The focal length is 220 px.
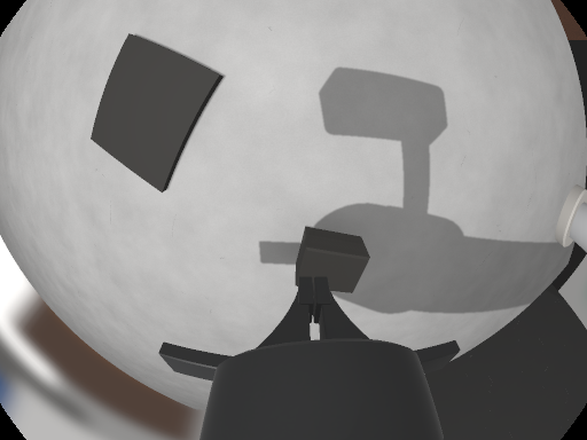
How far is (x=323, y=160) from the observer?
0.385 ft

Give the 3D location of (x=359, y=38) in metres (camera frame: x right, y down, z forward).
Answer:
(0.035, -0.098, 0.083)

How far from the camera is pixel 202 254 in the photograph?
15.2 cm

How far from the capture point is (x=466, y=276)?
0.159m

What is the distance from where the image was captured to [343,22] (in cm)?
7.9

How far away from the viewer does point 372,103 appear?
0.101m

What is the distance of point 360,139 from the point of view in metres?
0.111

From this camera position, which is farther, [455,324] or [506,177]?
[455,324]

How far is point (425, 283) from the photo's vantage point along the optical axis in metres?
0.161

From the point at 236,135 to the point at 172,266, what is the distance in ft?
0.399

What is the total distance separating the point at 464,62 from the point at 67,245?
42.7cm

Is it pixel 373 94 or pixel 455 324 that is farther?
pixel 455 324

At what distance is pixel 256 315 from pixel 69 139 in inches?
9.49

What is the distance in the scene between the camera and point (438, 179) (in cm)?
11.8

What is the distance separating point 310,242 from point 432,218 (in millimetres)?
92

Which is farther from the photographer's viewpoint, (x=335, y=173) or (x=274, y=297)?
(x=274, y=297)

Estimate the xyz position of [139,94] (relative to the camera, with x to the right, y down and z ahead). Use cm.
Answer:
(-9.4, -7.7, 9.2)

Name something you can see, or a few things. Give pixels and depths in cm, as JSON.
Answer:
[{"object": "tile", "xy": [151, 108], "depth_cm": 9.7}, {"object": "block", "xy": [331, 258], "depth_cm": 11.7}]
